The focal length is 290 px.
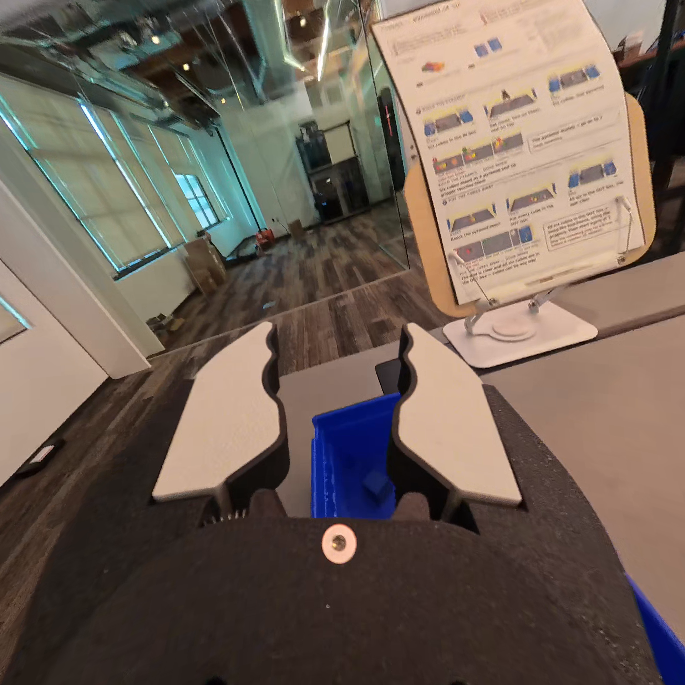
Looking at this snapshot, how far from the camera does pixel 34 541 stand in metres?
1.446

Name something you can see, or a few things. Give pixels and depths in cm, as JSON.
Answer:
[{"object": "grey table", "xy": [593, 426], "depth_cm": 37.0}, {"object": "printed instruction sheet", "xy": [519, 148], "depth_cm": 39.9}, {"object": "white stand", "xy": [519, 333], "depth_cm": 54.0}, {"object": "blue box", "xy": [352, 437], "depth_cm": 39.8}, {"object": "blue cube", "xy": [376, 488], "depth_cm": 35.7}]

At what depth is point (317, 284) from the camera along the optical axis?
346.8 centimetres

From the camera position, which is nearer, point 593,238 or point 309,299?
point 593,238

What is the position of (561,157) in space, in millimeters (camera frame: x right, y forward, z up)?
(306, 401, 258)

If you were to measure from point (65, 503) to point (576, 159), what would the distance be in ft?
8.261

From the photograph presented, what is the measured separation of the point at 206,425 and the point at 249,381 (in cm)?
1.9

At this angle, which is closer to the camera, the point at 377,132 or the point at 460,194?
the point at 460,194

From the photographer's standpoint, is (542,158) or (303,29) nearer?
(542,158)

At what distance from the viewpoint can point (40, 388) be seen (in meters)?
2.268

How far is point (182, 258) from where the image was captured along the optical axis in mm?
4964

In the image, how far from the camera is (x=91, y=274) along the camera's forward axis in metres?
2.686

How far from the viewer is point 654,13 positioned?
3483 millimetres

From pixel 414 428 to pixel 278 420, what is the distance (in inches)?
1.42

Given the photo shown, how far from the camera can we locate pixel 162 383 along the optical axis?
250.7cm

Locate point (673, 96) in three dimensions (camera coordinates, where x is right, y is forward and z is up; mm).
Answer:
(1971, 1710, 1464)

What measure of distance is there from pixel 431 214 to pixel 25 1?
3.044 meters

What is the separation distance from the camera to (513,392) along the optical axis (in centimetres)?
44.7
